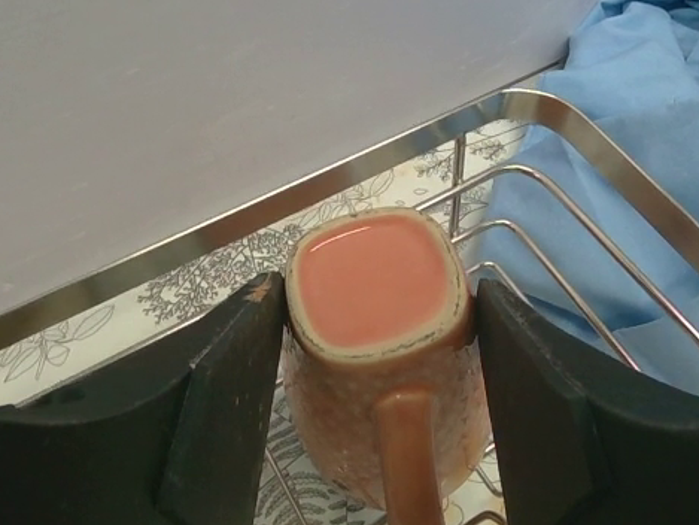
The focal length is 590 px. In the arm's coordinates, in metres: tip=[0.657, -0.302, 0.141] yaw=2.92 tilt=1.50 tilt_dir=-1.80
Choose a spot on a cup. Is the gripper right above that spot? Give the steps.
Cup: at (382, 355)
Where the gripper would land: (379, 290)
Gap right in the image ≈ 0.001 m
Gap up in the image ≈ -0.022 m
Image right, in the arm's axes = (cos(yaw), sin(yaw)) = (cos(2.92), sin(2.92)) = (-0.976, 0.220)
Image up, in the arm's axes = (-sin(yaw), cos(yaw)) = (-0.220, -0.976)
Move = gap right * image right + gap up * image up = 0.001 * (-0.976, 0.220) + (-0.022) * (-0.220, -0.976) = (0.004, 0.022) m
Goal = tip + move = (0.657, -0.302) + (0.004, 0.022) = (0.661, -0.280) m
Length of the move = sqrt(0.004^2 + 0.022^2) = 0.022 m
Lined up (within 0.02 m)? 0.022 >= 0.02, so no
